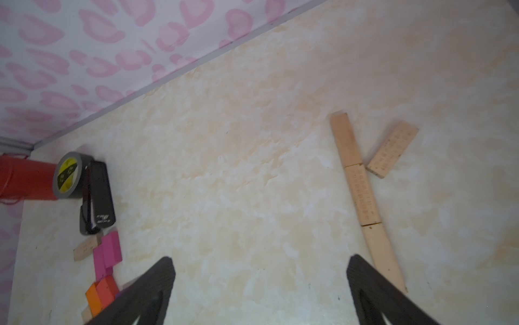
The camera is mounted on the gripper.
**Question:** From the camera's angle, does the plain wood building block at column 402, row 134 head right if it's pushed away from the orange block at column 107, row 288?
**Answer:** yes

**Question:** A caption banner slides in from one edge of the photo. From which edge, bottom or top, must it come to cover the orange block at column 107, row 288 before the plain wood building block at column 402, row 134?
**Answer:** bottom

**Question:** If the picture were reflected across its vertical centre line, is the orange block at column 107, row 288 then to the left or right of the plain wood building block at column 402, row 134?
**Answer:** right

